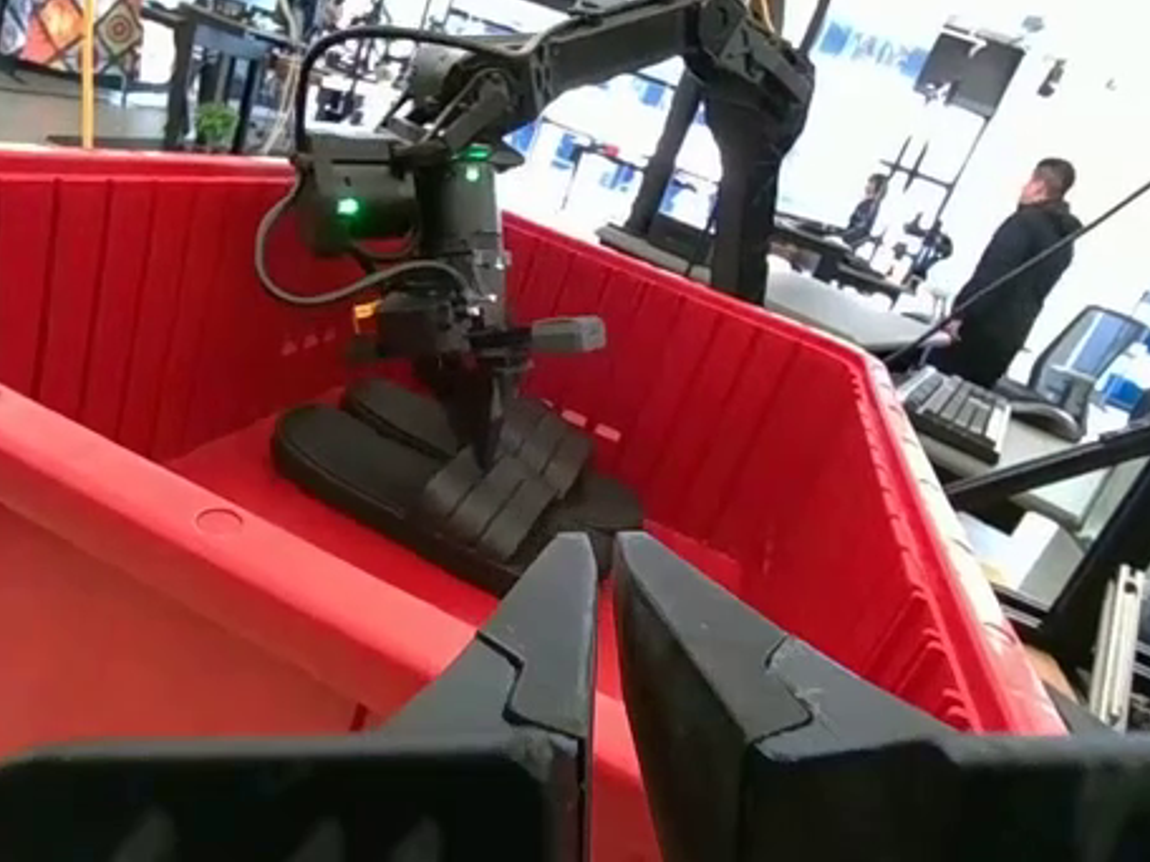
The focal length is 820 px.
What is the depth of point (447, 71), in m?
0.505
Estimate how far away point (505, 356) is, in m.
0.543
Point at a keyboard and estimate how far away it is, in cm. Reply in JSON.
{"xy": [957, 409], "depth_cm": 115.8}
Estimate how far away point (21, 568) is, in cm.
16.2
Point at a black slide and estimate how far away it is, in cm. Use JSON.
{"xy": [475, 517], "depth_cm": 53.1}
